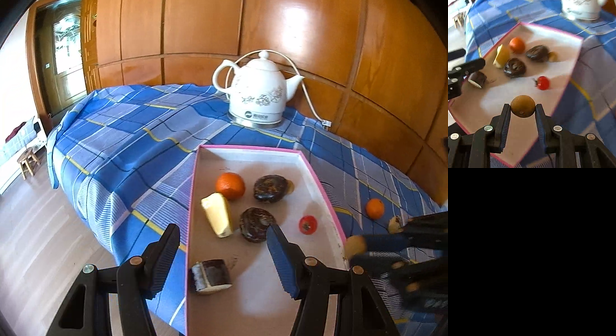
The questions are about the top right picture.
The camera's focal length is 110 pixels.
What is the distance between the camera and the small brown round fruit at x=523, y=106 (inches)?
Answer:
4.5 inches
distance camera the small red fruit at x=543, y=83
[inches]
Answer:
7.7 inches
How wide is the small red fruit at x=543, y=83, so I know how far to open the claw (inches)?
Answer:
1.1 inches
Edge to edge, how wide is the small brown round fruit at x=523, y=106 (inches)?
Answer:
1.1 inches
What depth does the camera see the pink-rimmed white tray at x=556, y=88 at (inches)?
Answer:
8.2 inches
